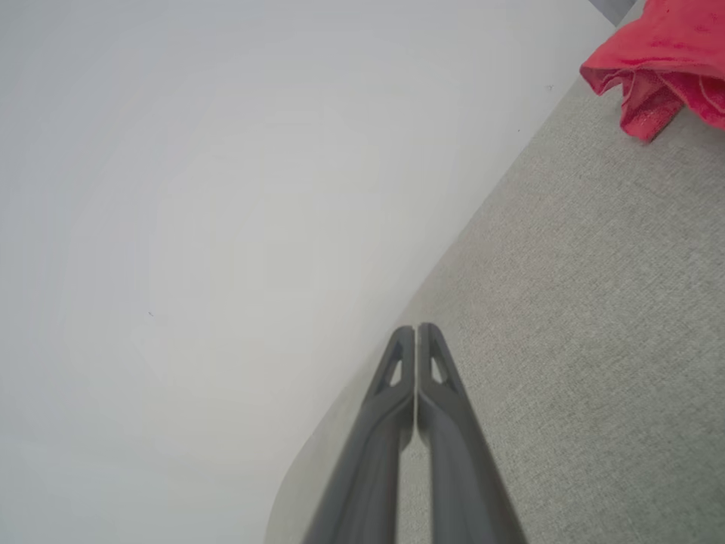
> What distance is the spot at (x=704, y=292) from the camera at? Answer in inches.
5.5 inches
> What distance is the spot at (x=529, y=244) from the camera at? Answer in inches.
10.4 inches
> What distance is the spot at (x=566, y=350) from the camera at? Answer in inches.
7.6 inches
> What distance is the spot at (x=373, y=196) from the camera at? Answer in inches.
23.1 inches
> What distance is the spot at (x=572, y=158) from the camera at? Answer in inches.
10.3 inches
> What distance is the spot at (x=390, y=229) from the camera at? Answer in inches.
24.2 inches
